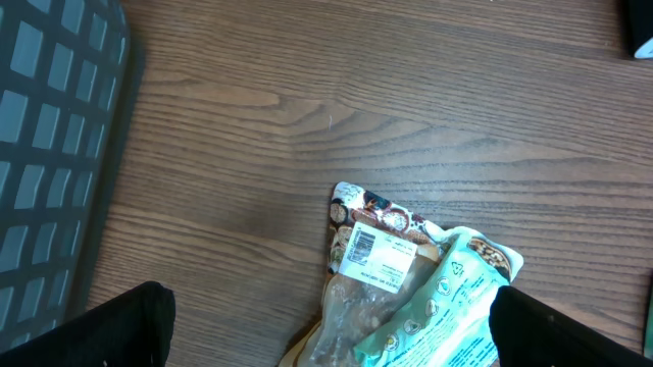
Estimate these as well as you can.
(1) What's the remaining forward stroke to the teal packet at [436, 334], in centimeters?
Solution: around 8cm
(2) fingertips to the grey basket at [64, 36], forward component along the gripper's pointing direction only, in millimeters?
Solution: around 136mm
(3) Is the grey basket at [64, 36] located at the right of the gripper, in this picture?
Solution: no
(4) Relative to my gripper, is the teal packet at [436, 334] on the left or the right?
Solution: right
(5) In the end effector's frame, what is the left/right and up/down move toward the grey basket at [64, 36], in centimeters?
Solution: 15cm left; 7cm up
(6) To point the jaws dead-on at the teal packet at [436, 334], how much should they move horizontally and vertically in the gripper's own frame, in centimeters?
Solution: 7cm right; 12cm down
